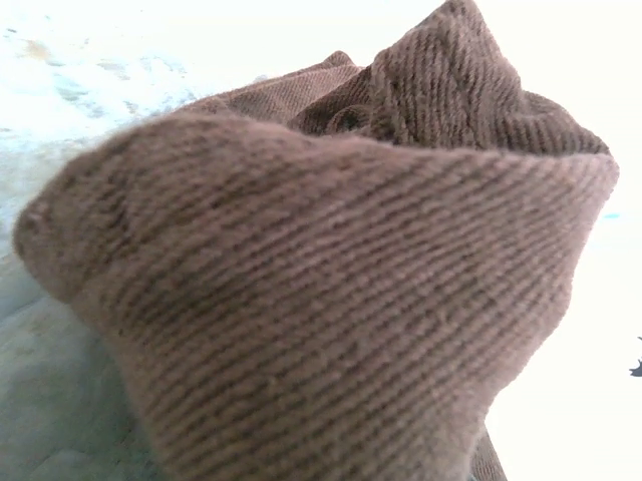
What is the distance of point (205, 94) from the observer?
0.121 m

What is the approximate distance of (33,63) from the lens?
7.4 cm

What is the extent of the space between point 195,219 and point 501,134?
0.177ft

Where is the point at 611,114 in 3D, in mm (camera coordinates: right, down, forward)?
(408, -181, 544)

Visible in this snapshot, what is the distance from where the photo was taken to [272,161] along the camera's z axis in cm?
5.4

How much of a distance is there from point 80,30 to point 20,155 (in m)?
0.033

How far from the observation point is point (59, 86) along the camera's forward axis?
78 millimetres

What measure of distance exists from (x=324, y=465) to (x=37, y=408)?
0.175 feet

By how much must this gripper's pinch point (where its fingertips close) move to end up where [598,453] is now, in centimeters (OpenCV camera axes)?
(47.8, 32.8, 57.5)

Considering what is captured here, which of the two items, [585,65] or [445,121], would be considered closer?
[445,121]

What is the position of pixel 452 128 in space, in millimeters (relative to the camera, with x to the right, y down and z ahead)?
(24, -20, 69)

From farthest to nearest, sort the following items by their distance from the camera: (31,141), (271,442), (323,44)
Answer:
(323,44) > (31,141) > (271,442)

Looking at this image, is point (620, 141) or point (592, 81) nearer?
point (592, 81)

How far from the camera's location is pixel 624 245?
0.783 meters

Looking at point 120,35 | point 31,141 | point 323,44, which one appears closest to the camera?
point 31,141

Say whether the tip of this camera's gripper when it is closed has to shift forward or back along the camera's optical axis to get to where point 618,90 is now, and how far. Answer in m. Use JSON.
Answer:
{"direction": "forward", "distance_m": 0.408}

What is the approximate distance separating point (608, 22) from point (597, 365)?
0.590 m

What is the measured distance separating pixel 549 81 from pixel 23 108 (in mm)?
579

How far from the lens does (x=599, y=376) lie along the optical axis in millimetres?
714

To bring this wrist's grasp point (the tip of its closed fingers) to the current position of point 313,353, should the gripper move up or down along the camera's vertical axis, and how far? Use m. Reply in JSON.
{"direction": "up", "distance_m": 0.019}

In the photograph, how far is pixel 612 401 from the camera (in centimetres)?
69.4

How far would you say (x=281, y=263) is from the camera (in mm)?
53

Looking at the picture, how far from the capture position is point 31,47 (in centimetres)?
7.4

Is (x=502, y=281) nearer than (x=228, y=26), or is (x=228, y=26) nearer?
(x=502, y=281)

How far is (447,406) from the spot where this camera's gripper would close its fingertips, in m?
0.046

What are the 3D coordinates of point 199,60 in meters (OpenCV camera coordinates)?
(-0.037, -0.056, 0.120)

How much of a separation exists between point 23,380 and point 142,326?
1.21 inches
